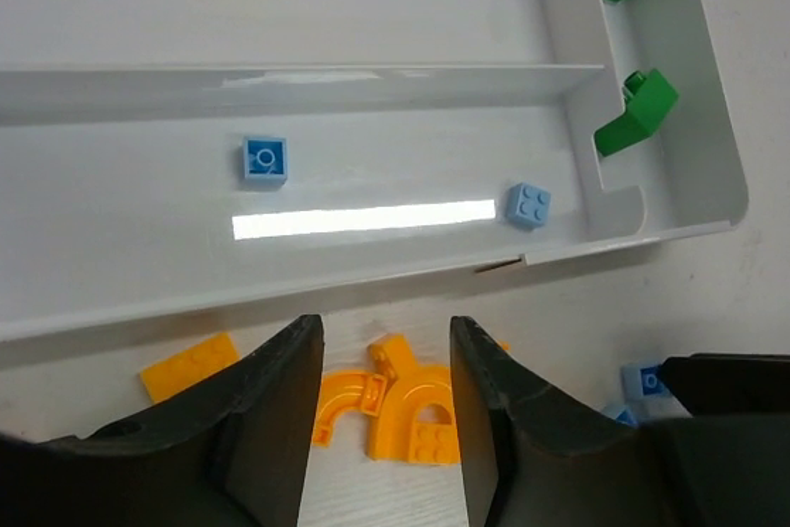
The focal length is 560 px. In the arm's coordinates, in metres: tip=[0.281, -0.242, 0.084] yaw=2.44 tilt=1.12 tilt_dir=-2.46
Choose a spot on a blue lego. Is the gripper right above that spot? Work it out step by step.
Blue lego: at (530, 201)
Going straight down, the gripper lands at: (327, 343)
Error right in the image ≈ 0.087 m
Error up in the image ≈ 0.064 m
Image right, in the arm's axes = (cos(yaw), sin(yaw)) = (cos(2.44), sin(2.44)) = (-0.764, 0.645)
Image up, in the arm's axes = (-sin(yaw), cos(yaw)) = (-0.645, -0.764)
Move = error right × image right + error up × image up = 0.087 × (-0.764, 0.645) + 0.064 × (-0.645, -0.764) = (-0.108, 0.007) m
Goal = tip + move = (0.281, -0.242) + (-0.108, 0.007) = (0.173, -0.235) m
Length of the move = √((-0.108)² + 0.007²) = 0.108 m
Lined up (within 0.02 m)? 0.108 ≥ 0.02, so no
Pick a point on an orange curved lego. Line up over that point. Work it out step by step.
Orange curved lego: at (350, 390)
Going straight down, the gripper lands at: (327, 343)
Error right in the image ≈ 0.008 m
Error up in the image ≈ -0.018 m
Image right, in the arm's axes = (cos(yaw), sin(yaw)) = (cos(2.44), sin(2.44)) = (-0.764, 0.645)
Image up, in the arm's axes = (-sin(yaw), cos(yaw)) = (-0.645, -0.764)
Move = error right × image right + error up × image up = 0.008 × (-0.764, 0.645) + (-0.018) × (-0.645, -0.764) = (0.005, 0.019) m
Goal = tip + move = (0.281, -0.242) + (0.005, 0.019) = (0.286, -0.223) m
Length of the move = √(0.005² + 0.019²) = 0.01965 m
Already lined up (within 0.02 m)? 0.01965 < 0.02, so yes
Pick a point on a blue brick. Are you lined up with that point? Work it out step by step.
Blue brick: at (643, 383)
Going straight down, the gripper lands at: (327, 343)
Error right in the image ≈ 0.158 m
Error up in the image ≈ -0.017 m
Image right, in the arm's axes = (cos(yaw), sin(yaw)) = (cos(2.44), sin(2.44)) = (-0.764, 0.645)
Image up, in the arm's axes = (-sin(yaw), cos(yaw)) = (-0.645, -0.764)
Move = error right × image right + error up × image up = 0.158 × (-0.764, 0.645) + (-0.017) × (-0.645, -0.764) = (-0.110, 0.115) m
Goal = tip + move = (0.281, -0.242) + (-0.110, 0.115) = (0.171, -0.127) m
Length of the move = √((-0.110)² + 0.115²) = 0.159 m
Lined up (within 0.02 m)? 0.159 ≥ 0.02, so no
